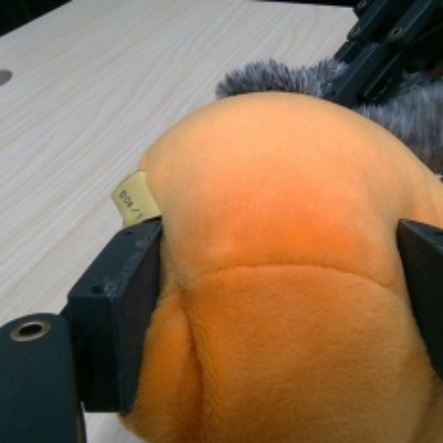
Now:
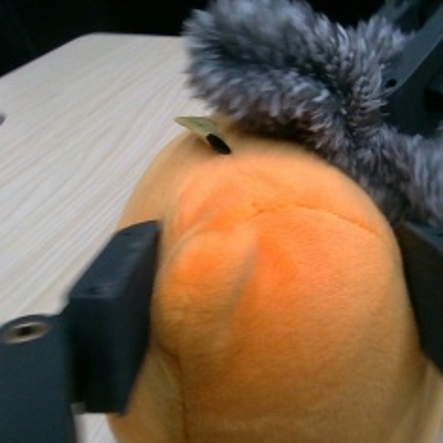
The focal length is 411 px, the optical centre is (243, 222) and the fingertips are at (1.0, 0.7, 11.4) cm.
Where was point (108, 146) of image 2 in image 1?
[120, 100]
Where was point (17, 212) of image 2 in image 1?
[33, 163]
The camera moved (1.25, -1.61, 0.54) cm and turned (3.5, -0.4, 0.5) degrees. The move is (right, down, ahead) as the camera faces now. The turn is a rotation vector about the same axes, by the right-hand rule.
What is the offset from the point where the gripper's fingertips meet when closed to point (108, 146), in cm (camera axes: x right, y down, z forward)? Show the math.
In image 1: (120, 100)
Lens distortion: small
Corrected for the turn = (120, 100) rotated by (-3.5, 0.4, -0.5) degrees = (124, 128)
Parallax in y = 128 - 146 = -18 px
Pixels from centre = 128 - 222 = -94 px
Depth = (focal length · move down - pixels from centre · move ahead) / parallax = (411 · (-1.61) - (-94) · 0.54) / (-18) = (-661.71 - (-50.76)) / (-18) = -610.95 / (-18) = 33.9 cm
Right of the camera = (x - centre x) · depth / focal length = (108 - 243) · 33.9 / 411 = -11.1 cm
Down from the camera = (y - centre y) · depth / focal length = (146 - 222) · 33.9 / 411 = -6.3 cm
From the fingertips = (right, down, depth) - fingertips = (-11.1, -6.3, 33.9) - (1.0, 0.7, 11.4) = (-12.1, -7.0, 22.5) cm
Between the fingers? no
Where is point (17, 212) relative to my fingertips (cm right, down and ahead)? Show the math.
In image 1: (33, 163)
Lens distortion: small
Corrected for the turn = (33, 163) rotated by (-3.5, 0.4, -0.5) degrees = (38, 190)
Parallax in y = 190 - 212 = -22 px
Pixels from centre = 190 - 222 = -32 px
Depth = (focal length · move down - pixels from centre · move ahead) / parallax = (411 · (-1.61) - (-32) · 0.54) / (-22) = (-661.71 - (-17.28)) / (-22) = -644.43 / (-22) = 29.3 cm
Right of the camera = (x - centre x) · depth / focal length = (17 - 243) · 29.3 / 411 = -16.1 cm
Down from the camera = (y - centre y) · depth / focal length = (212 - 222) · 29.3 / 411 = -0.7 cm
From the fingertips = (right, down, depth) - fingertips = (-16.1, -0.7, 29.3) - (1.0, 0.7, 11.4) = (-17.1, -1.4, 17.9) cm
Between the fingers? no
